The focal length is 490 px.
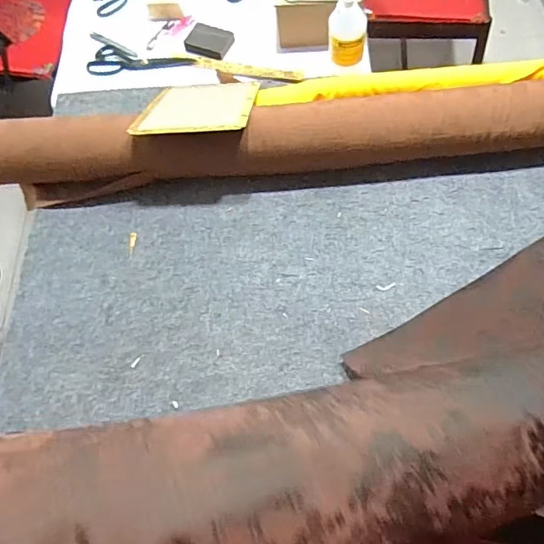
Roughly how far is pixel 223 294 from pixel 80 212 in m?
0.336

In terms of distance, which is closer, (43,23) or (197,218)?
(197,218)

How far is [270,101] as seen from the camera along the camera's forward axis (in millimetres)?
929

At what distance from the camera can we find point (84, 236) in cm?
95.1

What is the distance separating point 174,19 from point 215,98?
312 mm

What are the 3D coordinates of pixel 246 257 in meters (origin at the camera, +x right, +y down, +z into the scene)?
(-0.044, -0.028, 0.901)

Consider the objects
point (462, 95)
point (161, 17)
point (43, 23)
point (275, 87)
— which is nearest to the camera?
point (462, 95)

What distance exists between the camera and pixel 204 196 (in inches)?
37.09

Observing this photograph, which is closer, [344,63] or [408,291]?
[408,291]

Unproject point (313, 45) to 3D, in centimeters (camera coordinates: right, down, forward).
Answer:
(9.1, -49.7, 103.3)

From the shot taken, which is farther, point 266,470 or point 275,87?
point 275,87

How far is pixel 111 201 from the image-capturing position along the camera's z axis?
97.0 centimetres

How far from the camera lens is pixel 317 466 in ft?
0.733

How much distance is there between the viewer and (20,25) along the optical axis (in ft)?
4.919

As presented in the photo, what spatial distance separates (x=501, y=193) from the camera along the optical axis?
2.907ft

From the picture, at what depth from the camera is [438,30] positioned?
1.449 meters

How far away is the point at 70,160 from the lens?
2.961ft

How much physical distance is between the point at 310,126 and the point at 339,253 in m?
0.234

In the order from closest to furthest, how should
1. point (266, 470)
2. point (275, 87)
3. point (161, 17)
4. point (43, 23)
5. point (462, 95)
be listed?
point (266, 470) < point (462, 95) < point (275, 87) < point (161, 17) < point (43, 23)

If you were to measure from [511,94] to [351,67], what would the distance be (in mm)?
341

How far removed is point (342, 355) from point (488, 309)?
26.3 centimetres

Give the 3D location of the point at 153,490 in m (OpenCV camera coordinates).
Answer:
(-0.046, 0.085, 0.202)

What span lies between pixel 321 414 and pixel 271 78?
93.0cm
